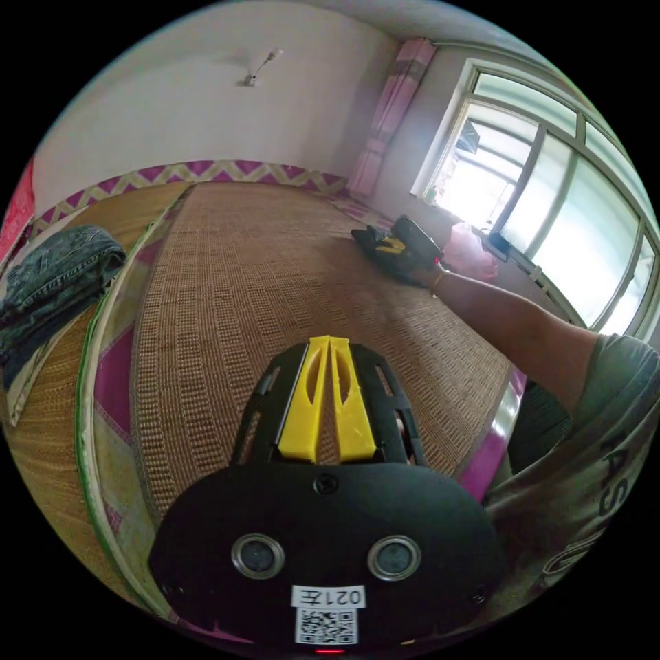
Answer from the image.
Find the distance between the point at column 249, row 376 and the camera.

23.3 cm

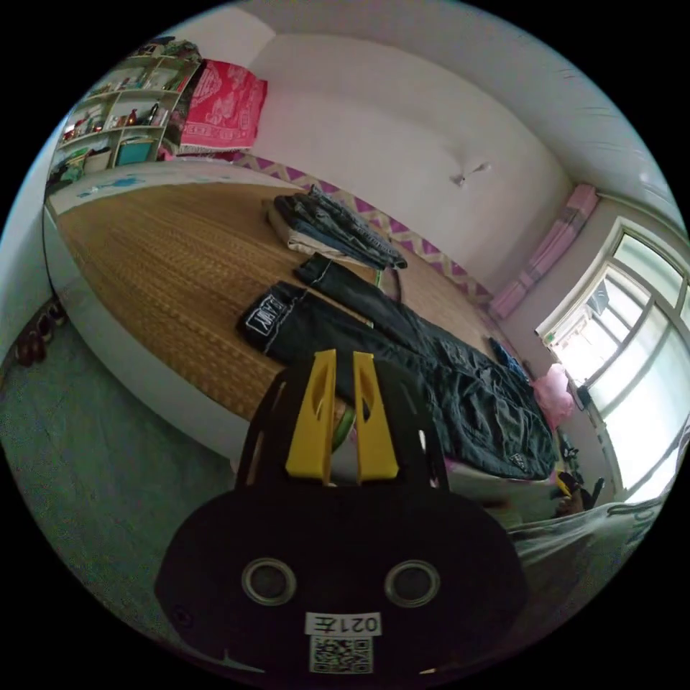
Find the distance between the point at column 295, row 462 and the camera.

6.3 cm

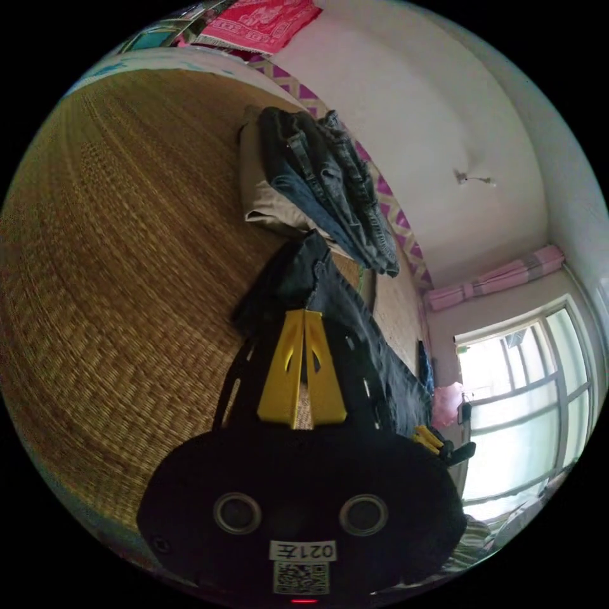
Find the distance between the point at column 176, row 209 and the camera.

13.9 cm

